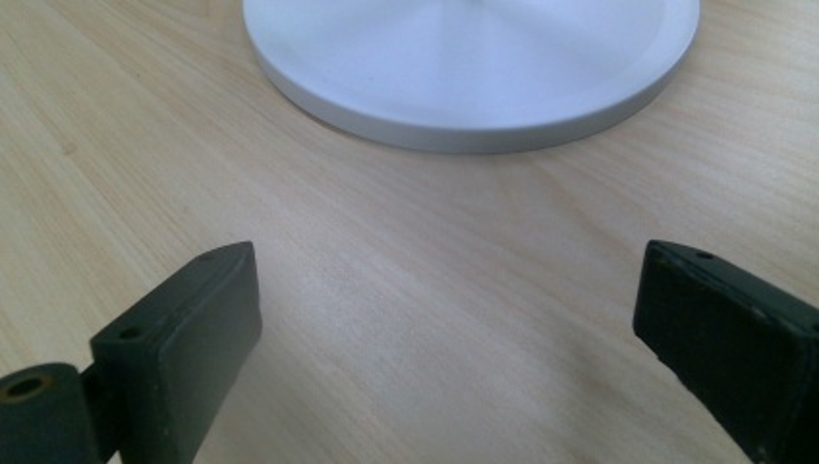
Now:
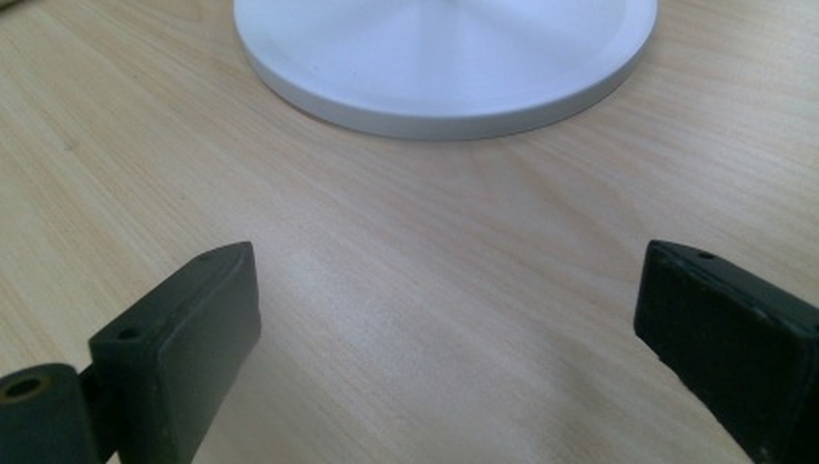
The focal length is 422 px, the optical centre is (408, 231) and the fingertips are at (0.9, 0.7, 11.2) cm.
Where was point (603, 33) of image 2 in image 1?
[642, 40]
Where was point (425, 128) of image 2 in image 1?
[446, 140]
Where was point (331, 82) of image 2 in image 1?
[345, 87]
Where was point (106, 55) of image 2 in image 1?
[108, 51]
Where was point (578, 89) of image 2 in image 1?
[612, 102]
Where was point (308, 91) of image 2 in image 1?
[319, 97]
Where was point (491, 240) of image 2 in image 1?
[515, 266]
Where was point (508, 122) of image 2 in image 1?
[535, 136]
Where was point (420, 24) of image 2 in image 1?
[441, 26]
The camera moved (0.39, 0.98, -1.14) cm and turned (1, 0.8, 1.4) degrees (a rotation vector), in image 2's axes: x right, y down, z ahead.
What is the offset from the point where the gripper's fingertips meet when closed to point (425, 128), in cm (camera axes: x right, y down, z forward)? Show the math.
Same point in image 1: (446, 140)
Lens distortion: small
With the camera's turn undone = (446, 140) rotated by (-1, -0.8, -1.4) degrees = (438, 147)
Parallax in y = 147 - 128 = 19 px
Pixels from centre = 147 - 231 = -84 px
Depth = (focal length · move down - pixels from centre · move ahead) / parallax = (422 · 0.98 - (-84) · (-1.14)) / 19 = (413.56 - 95.76) / 19 = 317.8 / 19 = 16.7 cm
Right of the camera = (x - centre x) · depth / focal length = (425 - 408) · 16.7 / 422 = 0.7 cm
Down from the camera = (y - centre y) · depth / focal length = (128 - 231) · 16.7 / 422 = -4.1 cm
From the fingertips = (right, down, depth) - fingertips = (0.7, -4.1, 16.7) - (0.9, 0.7, 11.2) = (-0.2, -4.8, 5.5) cm
Is that point where the fingertips would close? no
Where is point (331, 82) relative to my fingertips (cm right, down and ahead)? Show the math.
Same point in image 1: (345, 87)
Lens distortion: small
With the camera's turn undone = (345, 87) rotated by (-1, -0.8, -1.4) degrees = (336, 97)
Parallax in y = 97 - 82 = 15 px
Pixels from centre = 97 - 231 = -134 px
Depth = (focal length · move down - pixels from centre · move ahead) / parallax = (422 · 0.98 - (-134) · (-1.14)) / 15 = (413.56 - 152.76) / 15 = 260.8 / 15 = 17.4 cm
Right of the camera = (x - centre x) · depth / focal length = (331 - 408) · 17.4 / 422 = -3.2 cm
Down from the camera = (y - centre y) · depth / focal length = (82 - 231) · 17.4 / 422 = -6.1 cm
From the fingertips = (right, down, depth) - fingertips = (-3.2, -6.1, 17.4) - (0.9, 0.7, 11.2) = (-4.1, -6.8, 6.2) cm
Is that point where the fingertips would close? no
